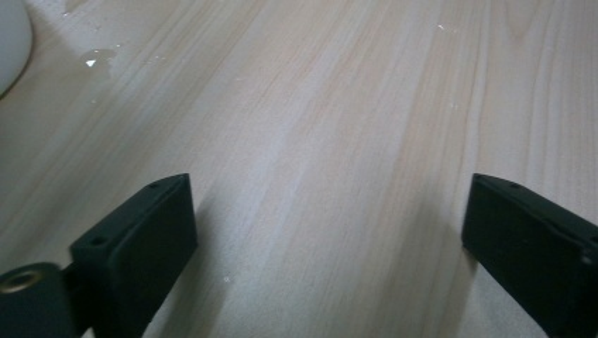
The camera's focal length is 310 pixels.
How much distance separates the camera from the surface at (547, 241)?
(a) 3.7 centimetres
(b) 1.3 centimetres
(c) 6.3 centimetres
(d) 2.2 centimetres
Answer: c
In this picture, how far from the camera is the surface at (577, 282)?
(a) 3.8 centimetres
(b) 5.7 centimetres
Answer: b
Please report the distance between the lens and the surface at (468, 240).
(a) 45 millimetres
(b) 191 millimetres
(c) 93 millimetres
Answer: c
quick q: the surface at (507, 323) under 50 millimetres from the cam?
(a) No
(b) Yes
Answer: a
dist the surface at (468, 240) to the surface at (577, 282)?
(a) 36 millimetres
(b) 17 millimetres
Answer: a
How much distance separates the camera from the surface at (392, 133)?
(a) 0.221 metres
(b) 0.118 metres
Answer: b
